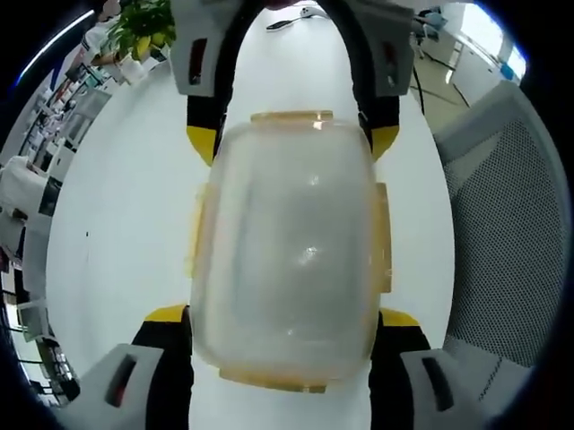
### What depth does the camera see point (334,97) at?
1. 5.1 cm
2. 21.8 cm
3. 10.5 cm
2

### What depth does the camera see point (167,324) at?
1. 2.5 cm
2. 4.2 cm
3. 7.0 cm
3

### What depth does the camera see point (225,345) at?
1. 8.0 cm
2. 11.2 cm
2

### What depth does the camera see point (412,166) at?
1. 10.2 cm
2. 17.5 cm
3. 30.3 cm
2

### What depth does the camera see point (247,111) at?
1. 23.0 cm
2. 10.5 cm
1

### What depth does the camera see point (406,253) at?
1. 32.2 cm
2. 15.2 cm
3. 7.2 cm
2

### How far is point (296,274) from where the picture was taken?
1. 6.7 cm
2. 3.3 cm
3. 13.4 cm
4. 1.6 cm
3

